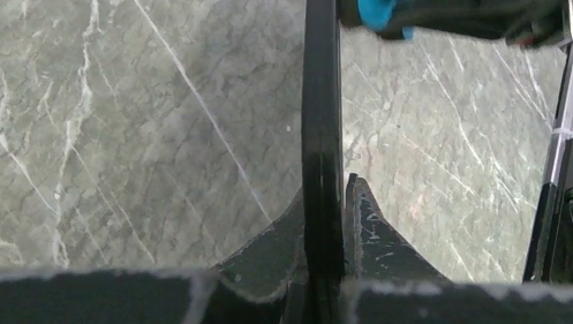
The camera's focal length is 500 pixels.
what depth is the spot at column 353, row 142 at
A) 37 millimeters
B) 381 millimeters
C) 80 millimeters
D) 175 millimeters
=> B)
The spot at column 97, row 23 — depth?
A) 315 millimeters
B) 459 millimeters
=> A)
In this picture, how far from the camera is the spot at column 421, row 162?
A) 411 millimeters
B) 216 millimeters
C) 783 millimeters
=> A)
Give the depth of the spot at column 491, row 242 relative to the camera.
A) 422 millimeters
B) 811 millimeters
=> A)
Tell me if the spot at column 485, row 230 is nearer to the camera than 200 millimeters.
A) No
B) Yes
=> A)
